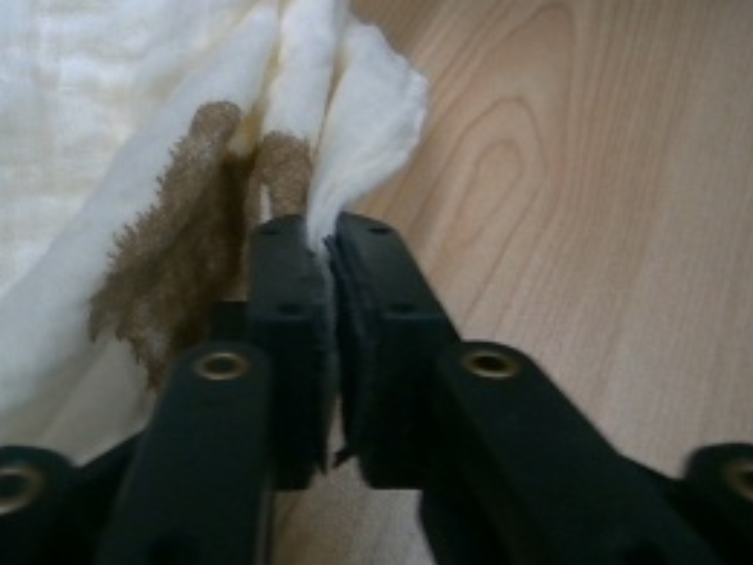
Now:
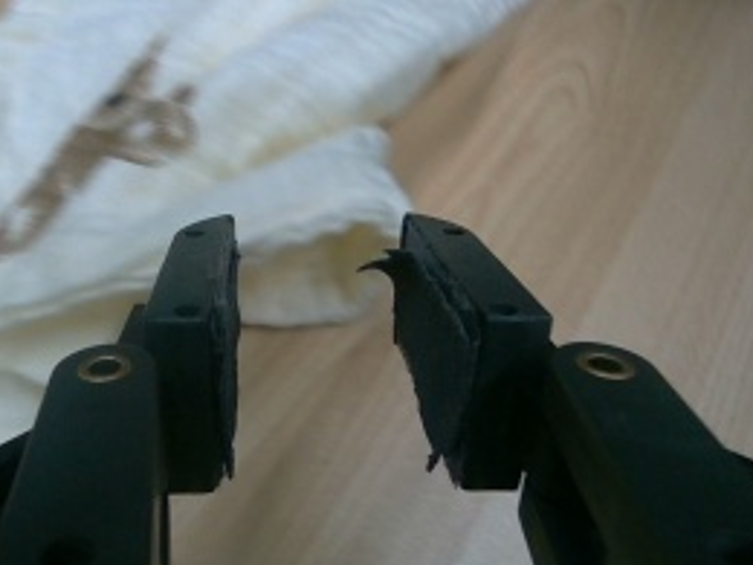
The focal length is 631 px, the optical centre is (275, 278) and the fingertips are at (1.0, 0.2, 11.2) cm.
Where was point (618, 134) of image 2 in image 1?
[585, 201]
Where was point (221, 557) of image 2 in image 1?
out of view
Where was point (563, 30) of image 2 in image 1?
[497, 51]
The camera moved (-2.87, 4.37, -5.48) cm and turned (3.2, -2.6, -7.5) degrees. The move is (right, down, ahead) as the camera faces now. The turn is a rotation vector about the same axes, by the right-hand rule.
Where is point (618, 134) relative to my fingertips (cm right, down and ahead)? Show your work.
In image 1: (585, 201)
Lens distortion: small
With the camera's turn undone = (585, 201) rotated by (-3.2, 2.6, 7.5) degrees = (625, 279)
Disparity in y = 279 - 134 = 145 px
Pixels from centre = 279 - 278 = 1 px
Depth = (focal length * move down - pixels from centre * move ahead) / disparity = (631 * 4.37 - 1 * (-5.48)) / 145 = (2757.47 - (-5.48)) / 145 = 2762.95 / 145 = 19.1 cm
Right of the camera = (x - centre x) * depth / focal length = (618 - 275) * 19.1 / 631 = 10.4 cm
Down from the camera = (y - centre y) * depth / focal length = (134 - 278) * 19.1 / 631 = -4.4 cm
From the fingertips = (right, down, depth) - fingertips = (10.4, -4.4, 19.1) - (1.0, 0.2, 11.2) = (9.4, -4.6, 7.9) cm
Is that point where the fingertips would close? no
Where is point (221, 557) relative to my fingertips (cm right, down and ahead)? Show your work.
In image 1: out of view, so can't triangulate
Depth by eye ≈ 12.7 cm
Right of the camera = (x - centre x) * depth / focal length = (221 - 275) * 12.7 / 631 = -1.1 cm
Down from the camera = (y - centre y) * depth / focal length = (557 - 278) * 12.7 / 631 = 5.6 cm
From the fingertips = (right, down, depth) - fingertips = (-1.1, 5.6, 12.7) - (1.0, 0.2, 11.2) = (-2.1, 5.4, 1.5) cm
Is that point where the fingertips would close? no
